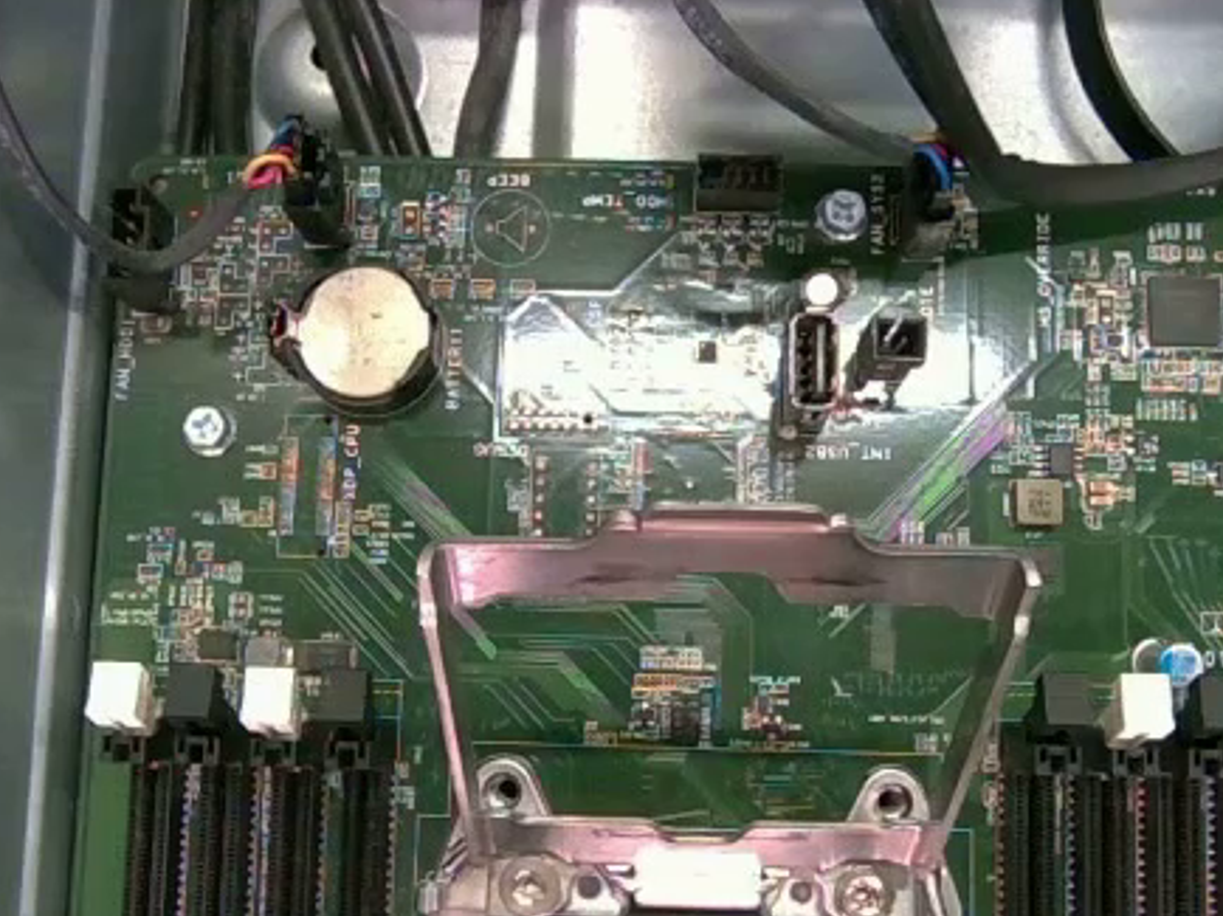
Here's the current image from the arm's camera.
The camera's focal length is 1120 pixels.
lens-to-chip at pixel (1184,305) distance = 16.7 cm
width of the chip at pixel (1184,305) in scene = 1.1 cm
